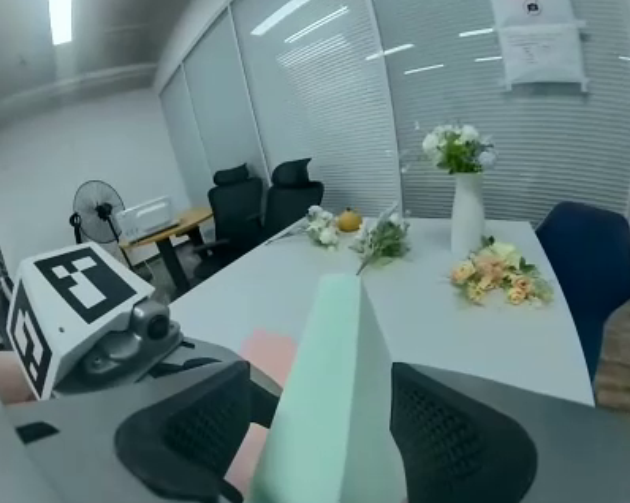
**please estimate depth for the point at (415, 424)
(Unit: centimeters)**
7.3 cm, roughly.

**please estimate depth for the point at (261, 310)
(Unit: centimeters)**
58.8 cm, roughly.

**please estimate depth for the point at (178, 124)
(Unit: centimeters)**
270.5 cm, roughly.

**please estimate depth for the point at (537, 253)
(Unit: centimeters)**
52.9 cm, roughly.

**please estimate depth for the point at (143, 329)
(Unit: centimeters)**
12.9 cm, roughly.

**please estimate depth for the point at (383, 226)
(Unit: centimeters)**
68.2 cm, roughly.

